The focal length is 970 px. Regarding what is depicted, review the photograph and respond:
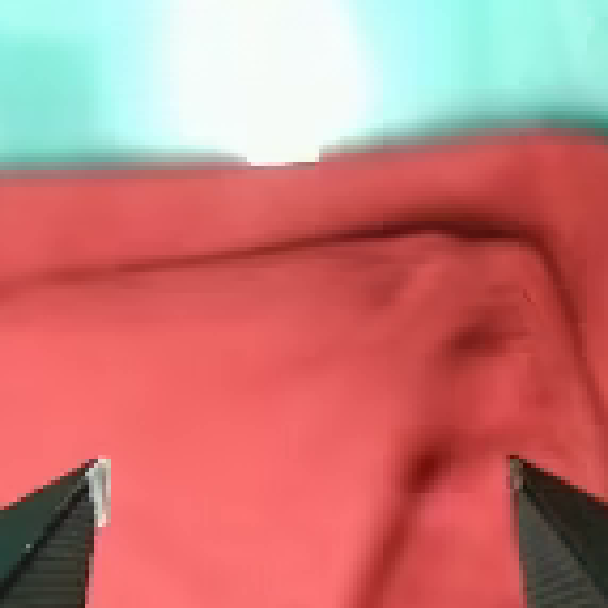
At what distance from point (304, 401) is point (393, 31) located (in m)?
0.101

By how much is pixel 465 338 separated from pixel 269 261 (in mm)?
56

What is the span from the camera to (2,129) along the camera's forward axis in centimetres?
27.4

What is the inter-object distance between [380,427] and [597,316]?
64 millimetres

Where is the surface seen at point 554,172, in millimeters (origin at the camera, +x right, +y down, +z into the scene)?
(59, -31, 235)

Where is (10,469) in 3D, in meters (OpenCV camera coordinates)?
(-0.093, 0.053, 0.303)

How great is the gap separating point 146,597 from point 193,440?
60 mm

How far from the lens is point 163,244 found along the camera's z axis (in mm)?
271

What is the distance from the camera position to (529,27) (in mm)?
229

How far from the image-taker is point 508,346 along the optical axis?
0.822 ft

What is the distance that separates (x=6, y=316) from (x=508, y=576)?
0.536 ft

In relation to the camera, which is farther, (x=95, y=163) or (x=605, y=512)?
(x=95, y=163)

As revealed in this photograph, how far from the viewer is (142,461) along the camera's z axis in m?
0.292

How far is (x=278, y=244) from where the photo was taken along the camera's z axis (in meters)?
0.262

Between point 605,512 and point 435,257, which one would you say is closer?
point 605,512

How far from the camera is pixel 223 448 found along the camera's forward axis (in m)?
0.284

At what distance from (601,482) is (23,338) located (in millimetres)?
169

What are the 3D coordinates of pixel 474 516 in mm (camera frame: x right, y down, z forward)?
(46, 58, 267)

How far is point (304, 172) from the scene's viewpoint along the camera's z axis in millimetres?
254

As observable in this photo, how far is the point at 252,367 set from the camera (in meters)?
0.274
